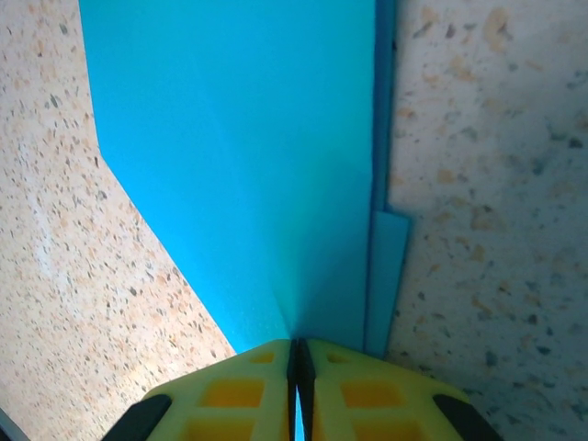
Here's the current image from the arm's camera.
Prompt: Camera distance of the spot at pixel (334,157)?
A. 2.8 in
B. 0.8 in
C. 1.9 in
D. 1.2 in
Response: A

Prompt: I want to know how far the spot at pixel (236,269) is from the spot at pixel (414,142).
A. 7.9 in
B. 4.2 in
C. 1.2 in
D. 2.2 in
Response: D

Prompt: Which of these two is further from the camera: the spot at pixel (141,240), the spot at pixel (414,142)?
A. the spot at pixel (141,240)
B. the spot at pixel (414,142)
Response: A

